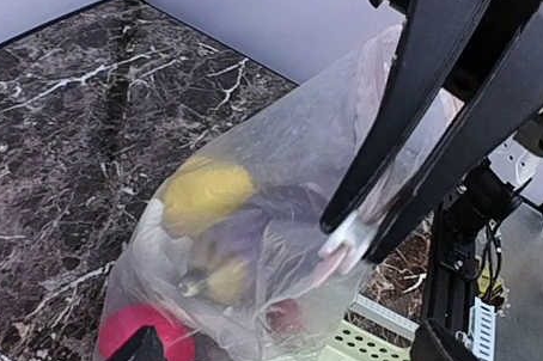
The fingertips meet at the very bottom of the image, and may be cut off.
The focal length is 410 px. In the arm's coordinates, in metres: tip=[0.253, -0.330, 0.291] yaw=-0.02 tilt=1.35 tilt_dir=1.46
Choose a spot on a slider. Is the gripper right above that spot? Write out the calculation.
Slider: pixel (351, 240)
Going straight down, the gripper lands: below the image
Error right in the image ≈ 0.008 m
Error up in the image ≈ 0.020 m
Image right, in the arm's axes = (cos(yaw), sin(yaw)) = (cos(-0.02), sin(-0.02)) = (1.000, -0.020)
Image up, in the arm's axes = (-sin(yaw), cos(yaw)) = (0.020, 1.000)
Move = error right · image right + error up · image up = 0.008 · (1.000, -0.020) + 0.020 · (0.020, 1.000) = (0.008, 0.020) m
New position = tip + move = (0.253, -0.330) + (0.008, 0.020) = (0.261, -0.310) m
Distance to move = √(0.008² + 0.020²) = 0.022 m
Lined up (within 0.02 m)? 0.022 ≥ 0.02, so no
